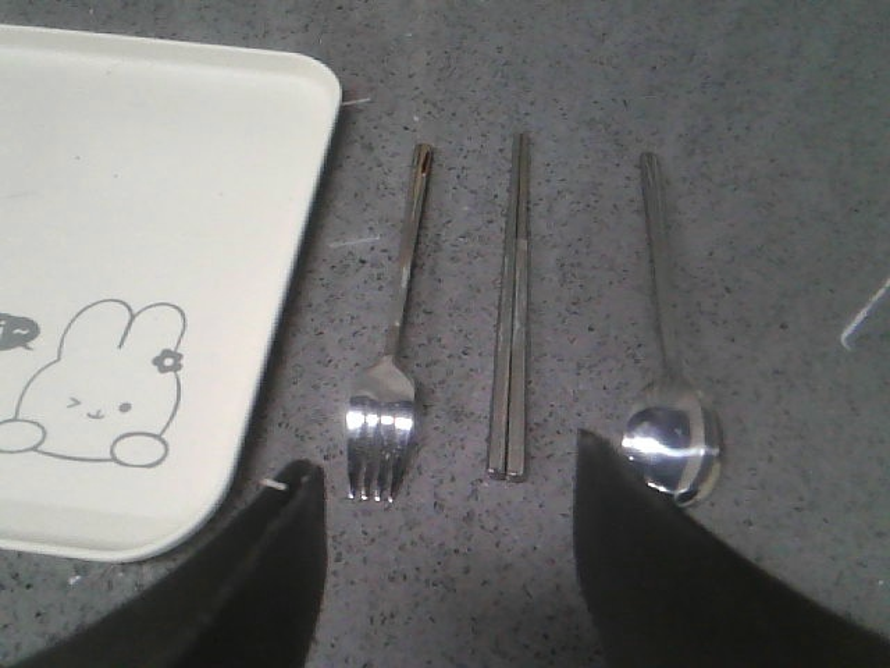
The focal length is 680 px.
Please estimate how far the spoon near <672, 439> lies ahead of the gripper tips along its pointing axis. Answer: about 13.4 cm
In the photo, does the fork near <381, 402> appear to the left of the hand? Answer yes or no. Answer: yes
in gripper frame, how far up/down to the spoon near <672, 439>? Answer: down by 6.5 cm
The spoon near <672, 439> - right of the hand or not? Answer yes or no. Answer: yes
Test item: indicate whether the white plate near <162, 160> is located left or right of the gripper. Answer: left
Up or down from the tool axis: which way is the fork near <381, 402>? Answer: down
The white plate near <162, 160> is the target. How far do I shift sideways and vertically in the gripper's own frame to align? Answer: left by 14.1 cm, then up by 2.5 cm
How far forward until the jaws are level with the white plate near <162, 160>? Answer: about 24.3 cm
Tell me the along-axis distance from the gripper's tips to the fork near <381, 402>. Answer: about 14.0 cm
